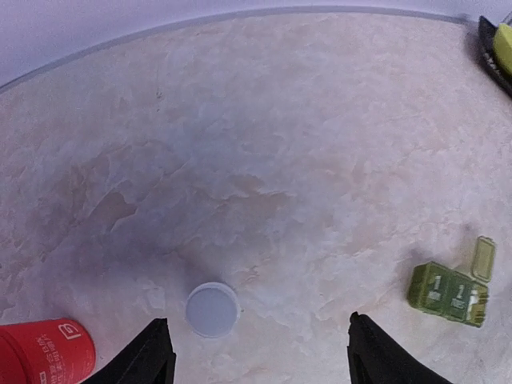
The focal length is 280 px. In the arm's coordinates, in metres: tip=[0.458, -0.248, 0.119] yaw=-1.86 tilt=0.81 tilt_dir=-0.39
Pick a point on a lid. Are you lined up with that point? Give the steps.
Lid: pixel (486, 247)
Going straight down, the gripper lands at: (245, 312)
Offset right in the image ≈ 0.226 m
Offset up in the image ≈ 0.031 m
Image right, in the arm's axes = (cos(yaw), sin(yaw)) = (cos(-1.86), sin(-1.86)) = (-0.285, -0.958)
Image up, in the arm's axes = (-sin(yaw), cos(yaw)) = (0.958, -0.285)
Move = offset right * image right + offset up * image up = 0.226 * (-0.285, -0.958) + 0.031 * (0.958, -0.285) = (-0.035, -0.225) m
Goal = tip + move = (0.458, -0.248) + (-0.035, -0.225) = (0.423, -0.473) m
Length of the move = sqrt((-0.035)^2 + (-0.225)^2) = 0.228 m
Lined up (within 0.02 m)? 0.228 >= 0.02, so no
